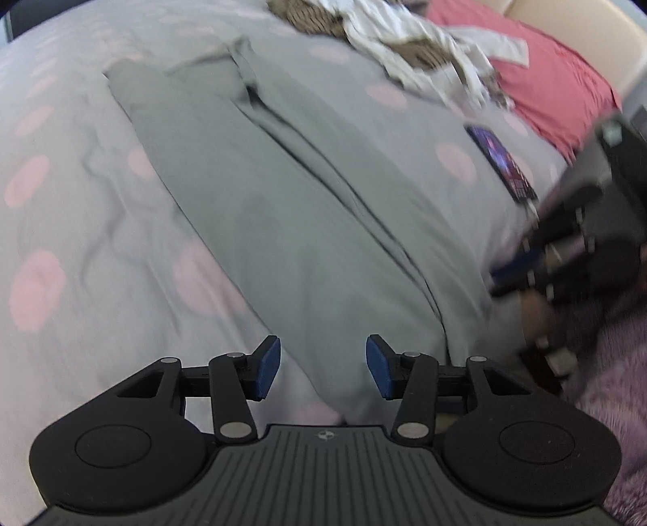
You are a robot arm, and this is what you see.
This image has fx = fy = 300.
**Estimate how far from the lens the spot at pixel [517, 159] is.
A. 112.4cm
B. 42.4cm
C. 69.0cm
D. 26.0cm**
B.

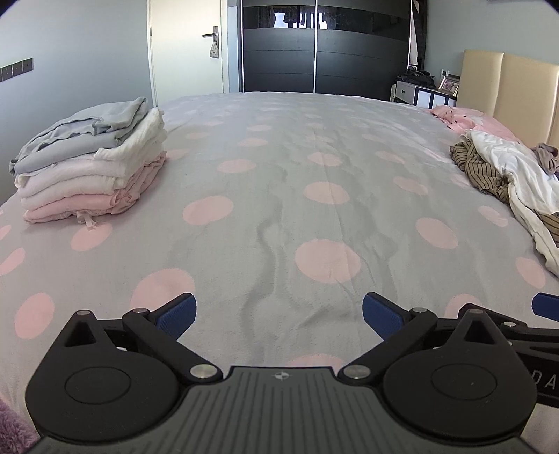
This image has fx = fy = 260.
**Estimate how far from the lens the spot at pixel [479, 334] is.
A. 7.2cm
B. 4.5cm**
A.

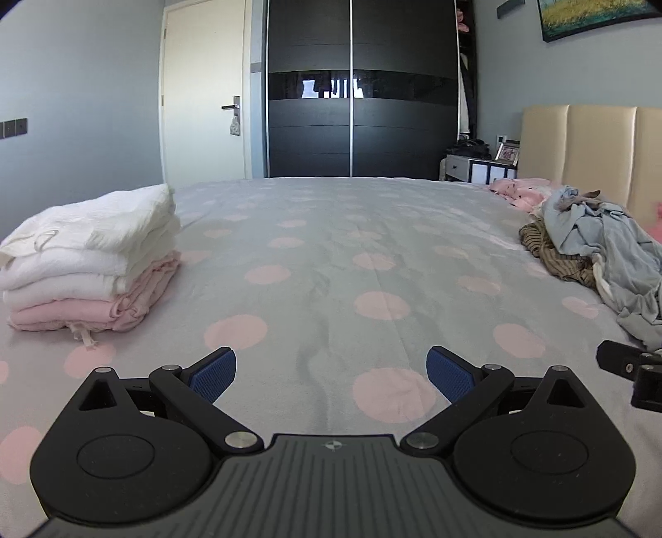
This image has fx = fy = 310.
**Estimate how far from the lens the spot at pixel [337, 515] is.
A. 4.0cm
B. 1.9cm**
A.

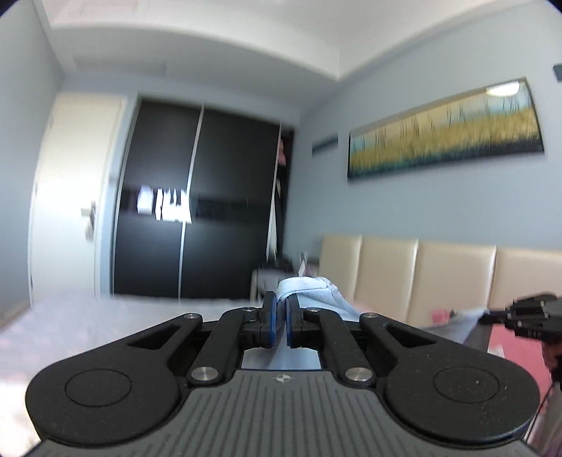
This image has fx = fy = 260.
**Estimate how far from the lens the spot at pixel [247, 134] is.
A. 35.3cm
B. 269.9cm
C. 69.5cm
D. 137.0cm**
B.

